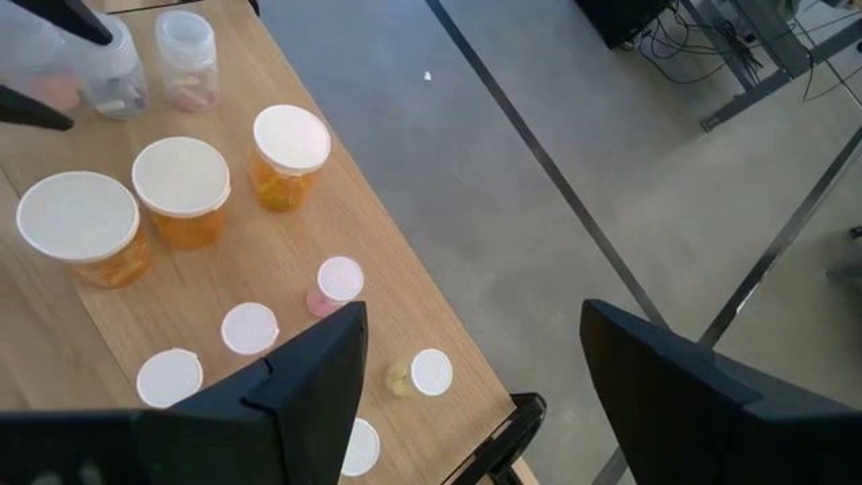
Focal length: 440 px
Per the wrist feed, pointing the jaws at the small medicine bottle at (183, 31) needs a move up.
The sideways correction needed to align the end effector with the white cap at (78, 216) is one hundred eighty-two millimetres to the left.
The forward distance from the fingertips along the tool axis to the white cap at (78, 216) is one hundred millimetres.
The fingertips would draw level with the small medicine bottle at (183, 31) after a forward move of two hundred four millimetres.
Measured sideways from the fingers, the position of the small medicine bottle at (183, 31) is one hundred seventy-two millimetres to the left.
